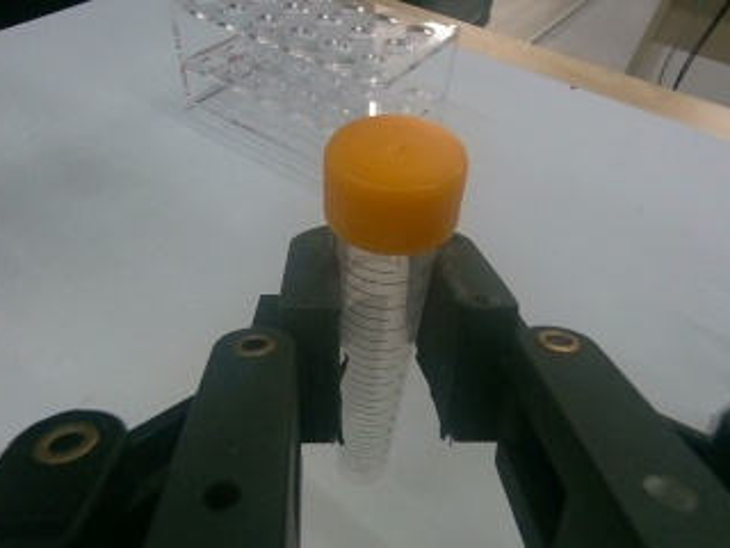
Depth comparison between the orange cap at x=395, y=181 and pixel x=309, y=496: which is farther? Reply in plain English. Pixel x=309, y=496 is deeper.
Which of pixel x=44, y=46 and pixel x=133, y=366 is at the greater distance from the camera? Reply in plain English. The more distant is pixel x=44, y=46.
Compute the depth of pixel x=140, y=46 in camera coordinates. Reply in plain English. 15.3 inches from the camera.
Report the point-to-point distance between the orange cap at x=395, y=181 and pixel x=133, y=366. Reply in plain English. I'd say 7.2 inches.
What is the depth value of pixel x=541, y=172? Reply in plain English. Its depth is about 12.6 inches.
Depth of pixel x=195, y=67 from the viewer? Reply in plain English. It's about 12.2 inches away.
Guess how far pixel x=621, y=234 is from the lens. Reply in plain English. Its depth is about 11.3 inches.
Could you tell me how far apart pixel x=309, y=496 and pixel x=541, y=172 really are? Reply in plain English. Estimated: 9.5 inches.
